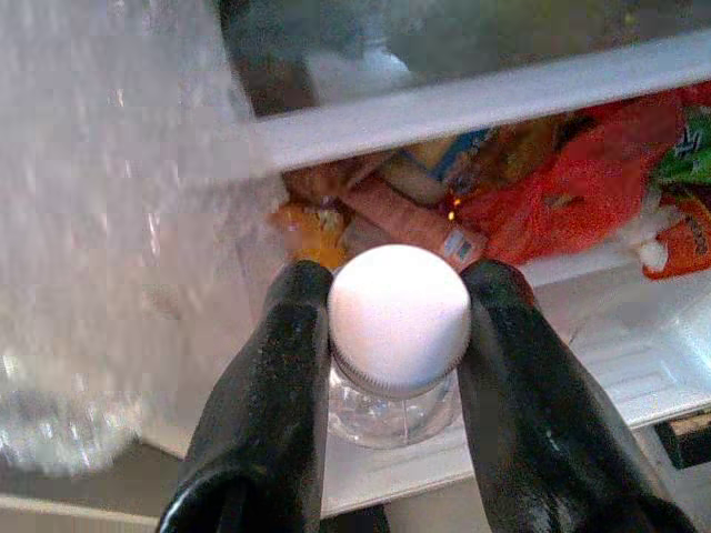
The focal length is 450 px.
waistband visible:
nope
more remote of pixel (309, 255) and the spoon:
not in frame
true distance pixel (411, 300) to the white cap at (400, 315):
0.004 m
